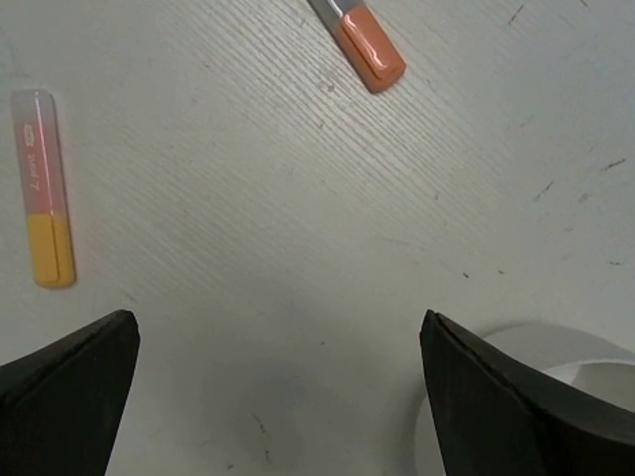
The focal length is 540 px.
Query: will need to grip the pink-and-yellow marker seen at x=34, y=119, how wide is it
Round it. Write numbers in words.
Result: one inch
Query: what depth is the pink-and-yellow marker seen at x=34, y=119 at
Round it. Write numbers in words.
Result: twelve inches
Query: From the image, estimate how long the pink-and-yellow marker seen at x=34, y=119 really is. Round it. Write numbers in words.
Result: five inches
